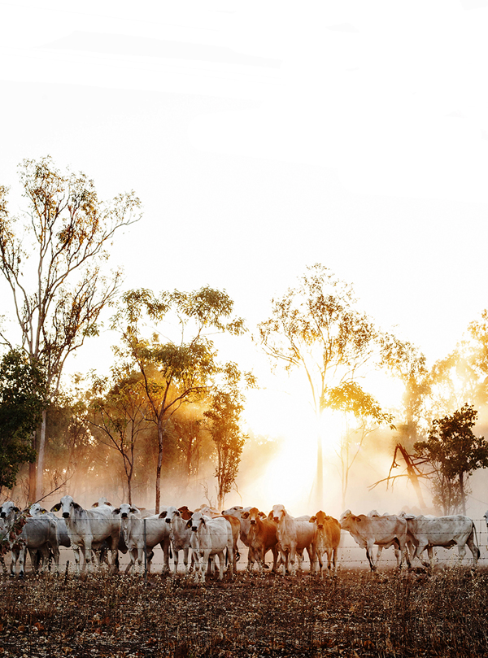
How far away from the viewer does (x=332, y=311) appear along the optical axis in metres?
32.4

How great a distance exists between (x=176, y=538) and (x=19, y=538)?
636 cm

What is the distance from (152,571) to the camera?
20781 millimetres

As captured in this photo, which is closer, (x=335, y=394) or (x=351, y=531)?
(x=351, y=531)

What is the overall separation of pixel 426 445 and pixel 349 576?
1485 centimetres

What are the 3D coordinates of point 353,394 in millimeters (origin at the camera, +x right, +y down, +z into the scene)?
(5609, 3336, 32250)

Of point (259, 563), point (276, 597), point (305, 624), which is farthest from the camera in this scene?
point (259, 563)

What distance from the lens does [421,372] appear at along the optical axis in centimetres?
3878

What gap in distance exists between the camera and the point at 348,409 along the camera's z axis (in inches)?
1302

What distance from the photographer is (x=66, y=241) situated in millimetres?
32000

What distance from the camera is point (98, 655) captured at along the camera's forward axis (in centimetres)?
874

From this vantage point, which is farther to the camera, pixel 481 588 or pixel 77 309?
pixel 77 309

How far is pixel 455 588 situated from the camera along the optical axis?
47.3 ft

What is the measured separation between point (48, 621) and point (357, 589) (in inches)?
281

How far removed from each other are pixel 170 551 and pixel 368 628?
11.6 meters

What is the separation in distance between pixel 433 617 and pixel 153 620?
4902mm

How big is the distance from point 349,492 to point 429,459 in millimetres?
34525

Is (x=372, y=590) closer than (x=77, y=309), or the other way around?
(x=372, y=590)

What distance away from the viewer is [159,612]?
1178 centimetres

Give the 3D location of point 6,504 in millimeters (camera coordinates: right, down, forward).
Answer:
(-6791, 5015, 17953)

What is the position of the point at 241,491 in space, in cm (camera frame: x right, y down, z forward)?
(-34, 1937, 7488)

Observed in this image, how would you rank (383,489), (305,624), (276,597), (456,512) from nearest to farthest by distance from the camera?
(305,624) < (276,597) < (456,512) < (383,489)

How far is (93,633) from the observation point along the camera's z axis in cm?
1009
